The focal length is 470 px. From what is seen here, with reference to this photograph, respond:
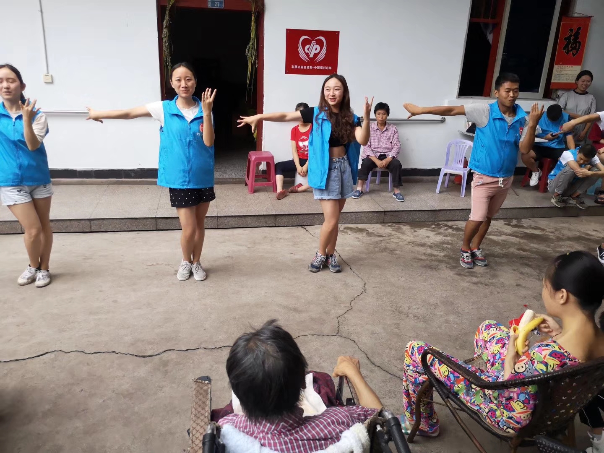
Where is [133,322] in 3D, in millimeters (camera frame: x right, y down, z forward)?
(-1082, 616, 3051)

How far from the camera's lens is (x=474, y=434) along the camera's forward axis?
2.27 metres

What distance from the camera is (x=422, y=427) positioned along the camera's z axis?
2.17 meters

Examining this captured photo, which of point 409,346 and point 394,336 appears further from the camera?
point 394,336

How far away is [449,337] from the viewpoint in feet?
9.95

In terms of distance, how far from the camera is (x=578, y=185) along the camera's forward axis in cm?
559

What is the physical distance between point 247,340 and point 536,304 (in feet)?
9.66

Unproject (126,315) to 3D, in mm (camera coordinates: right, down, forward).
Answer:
(-1161, 585, 3133)

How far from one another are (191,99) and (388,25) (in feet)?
11.4

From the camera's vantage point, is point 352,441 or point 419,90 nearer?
point 352,441

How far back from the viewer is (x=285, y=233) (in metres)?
4.75

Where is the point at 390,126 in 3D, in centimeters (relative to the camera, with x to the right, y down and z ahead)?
(109, -122, 581)

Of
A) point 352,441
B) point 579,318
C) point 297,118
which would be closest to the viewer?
point 352,441

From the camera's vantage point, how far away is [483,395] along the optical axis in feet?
5.89

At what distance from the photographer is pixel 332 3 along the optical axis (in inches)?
219

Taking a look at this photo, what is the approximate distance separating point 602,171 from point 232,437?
4.04 meters

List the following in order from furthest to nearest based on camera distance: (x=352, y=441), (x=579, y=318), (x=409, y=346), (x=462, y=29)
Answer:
(x=462, y=29) → (x=409, y=346) → (x=579, y=318) → (x=352, y=441)

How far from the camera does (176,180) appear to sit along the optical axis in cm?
330

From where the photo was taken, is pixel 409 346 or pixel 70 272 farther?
pixel 70 272

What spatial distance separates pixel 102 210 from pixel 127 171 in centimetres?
111

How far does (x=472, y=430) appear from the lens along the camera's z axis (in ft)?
7.53

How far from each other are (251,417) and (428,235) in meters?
3.92

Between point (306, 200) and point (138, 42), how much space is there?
2.57 metres
